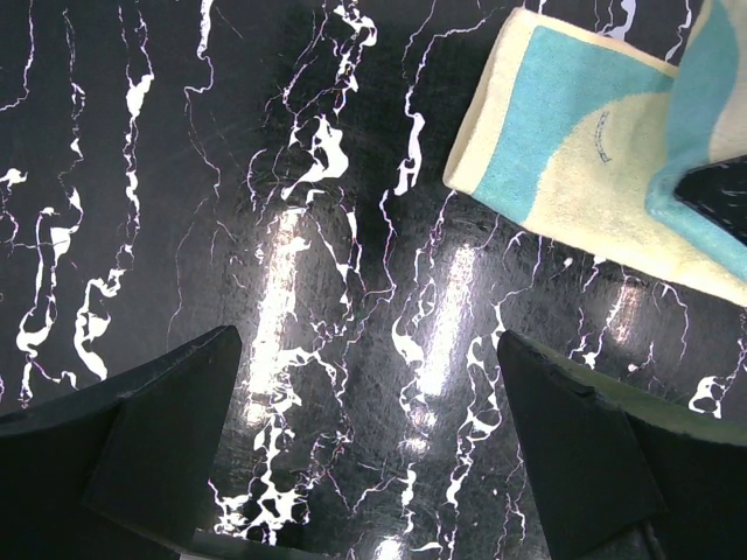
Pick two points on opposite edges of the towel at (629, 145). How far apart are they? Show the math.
Physical size ≈ 12.2 cm
Endpoints: (590, 251), (661, 61)
Apparent size = sqrt((661 - 590)^2 + (251 - 61)^2) = 203 px
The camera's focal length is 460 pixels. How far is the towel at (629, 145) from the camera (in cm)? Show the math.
Distance = focal length * physical size / apparent size = 460 * 12.2 / 203 = 27.6 cm
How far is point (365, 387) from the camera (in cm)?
32.0
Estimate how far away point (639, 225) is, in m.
0.29
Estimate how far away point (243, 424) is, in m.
0.33
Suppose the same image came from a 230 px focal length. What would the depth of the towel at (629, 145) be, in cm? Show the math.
Distance = focal length * physical size / apparent size = 230 * 12.2 / 203 = 13.8 cm
